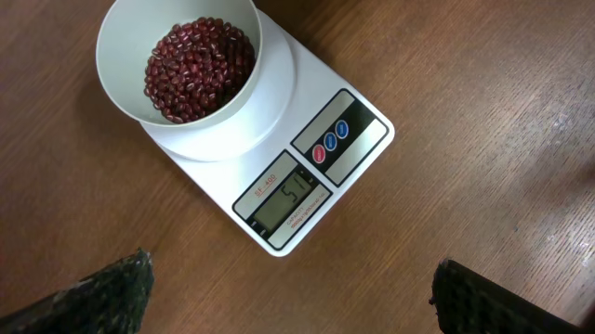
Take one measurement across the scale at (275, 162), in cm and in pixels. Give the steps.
Actual size ~ 15.1 cm
Edges: (208, 195), (332, 71)
Apparent size = sqrt((332 - 208)**2 + (195 - 71)**2) = 175 px
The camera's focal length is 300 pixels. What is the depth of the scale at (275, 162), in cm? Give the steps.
Depth = focal length * actual size / apparent size = 300 * 15.1 / 175 = 25.9 cm
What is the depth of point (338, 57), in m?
0.288
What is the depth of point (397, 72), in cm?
28.1
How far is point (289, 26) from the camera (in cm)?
29.7
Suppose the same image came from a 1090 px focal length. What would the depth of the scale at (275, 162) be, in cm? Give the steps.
Depth = focal length * actual size / apparent size = 1090 * 15.1 / 175 = 94.1 cm
